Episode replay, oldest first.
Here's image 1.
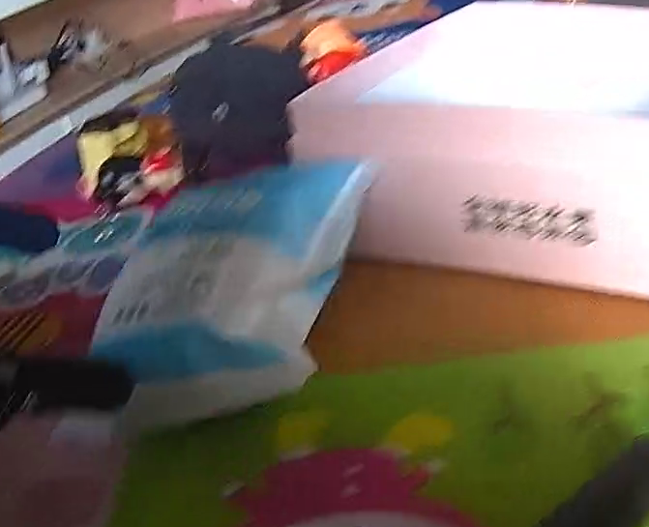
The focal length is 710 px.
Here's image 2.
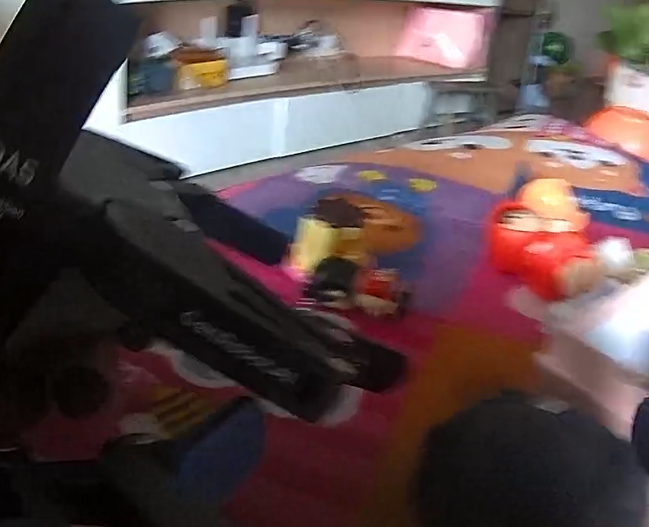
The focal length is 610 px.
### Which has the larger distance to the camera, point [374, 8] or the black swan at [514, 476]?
point [374, 8]

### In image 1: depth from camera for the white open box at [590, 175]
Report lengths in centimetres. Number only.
22.9

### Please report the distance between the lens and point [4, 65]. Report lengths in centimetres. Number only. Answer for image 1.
200.0

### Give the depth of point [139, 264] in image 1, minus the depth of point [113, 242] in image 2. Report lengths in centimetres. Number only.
8.5

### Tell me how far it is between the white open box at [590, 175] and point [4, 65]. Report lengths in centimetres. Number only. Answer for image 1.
215.7

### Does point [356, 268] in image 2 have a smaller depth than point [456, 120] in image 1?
No

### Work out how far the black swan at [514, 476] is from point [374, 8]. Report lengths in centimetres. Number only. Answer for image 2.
246.8

